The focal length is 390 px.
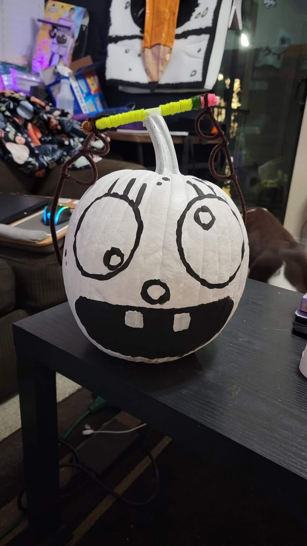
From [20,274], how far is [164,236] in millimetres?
710

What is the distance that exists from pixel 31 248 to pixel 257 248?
0.68 m

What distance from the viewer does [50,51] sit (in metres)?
2.07

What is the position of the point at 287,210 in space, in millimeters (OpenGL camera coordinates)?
(770, 359, -2225)

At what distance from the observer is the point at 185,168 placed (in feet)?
6.31

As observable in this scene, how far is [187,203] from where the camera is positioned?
43 cm

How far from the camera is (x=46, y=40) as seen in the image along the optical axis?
81.1 inches

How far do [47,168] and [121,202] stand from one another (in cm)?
134

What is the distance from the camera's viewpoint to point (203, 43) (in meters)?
1.77

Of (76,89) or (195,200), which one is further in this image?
(76,89)

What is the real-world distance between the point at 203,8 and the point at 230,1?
12 centimetres

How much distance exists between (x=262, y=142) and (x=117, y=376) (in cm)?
221

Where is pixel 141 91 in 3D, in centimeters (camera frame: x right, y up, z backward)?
(-6, 97, -207)

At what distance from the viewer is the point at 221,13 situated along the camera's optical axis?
1.72 metres

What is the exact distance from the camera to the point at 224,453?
0.39m

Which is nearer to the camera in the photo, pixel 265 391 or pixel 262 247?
pixel 265 391

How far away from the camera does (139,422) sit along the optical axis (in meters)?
0.99

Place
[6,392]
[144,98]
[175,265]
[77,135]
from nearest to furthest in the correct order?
[175,265]
[6,392]
[77,135]
[144,98]

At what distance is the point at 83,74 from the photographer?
6.99 ft

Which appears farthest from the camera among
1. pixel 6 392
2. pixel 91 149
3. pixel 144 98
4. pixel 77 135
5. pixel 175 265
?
pixel 144 98

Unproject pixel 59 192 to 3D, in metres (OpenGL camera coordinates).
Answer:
(-0.13, 0.11, -0.54)

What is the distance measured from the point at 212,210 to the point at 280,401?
0.76ft

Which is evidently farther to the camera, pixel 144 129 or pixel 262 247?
pixel 144 129
